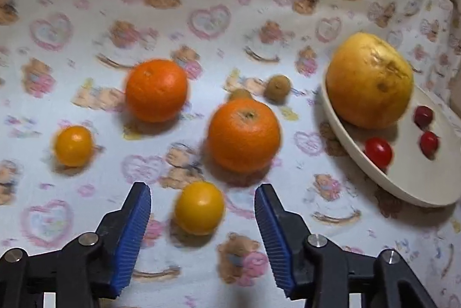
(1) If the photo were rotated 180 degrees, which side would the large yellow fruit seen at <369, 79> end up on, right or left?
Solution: Left.
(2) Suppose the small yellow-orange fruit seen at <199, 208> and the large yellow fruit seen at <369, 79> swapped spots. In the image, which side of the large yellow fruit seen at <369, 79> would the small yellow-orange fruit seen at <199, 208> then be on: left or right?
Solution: Right.
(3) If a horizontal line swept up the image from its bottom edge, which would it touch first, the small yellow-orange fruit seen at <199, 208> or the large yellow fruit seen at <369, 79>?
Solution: The small yellow-orange fruit.
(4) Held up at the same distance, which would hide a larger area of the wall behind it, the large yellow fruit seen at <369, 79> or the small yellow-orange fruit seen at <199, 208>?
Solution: The large yellow fruit.
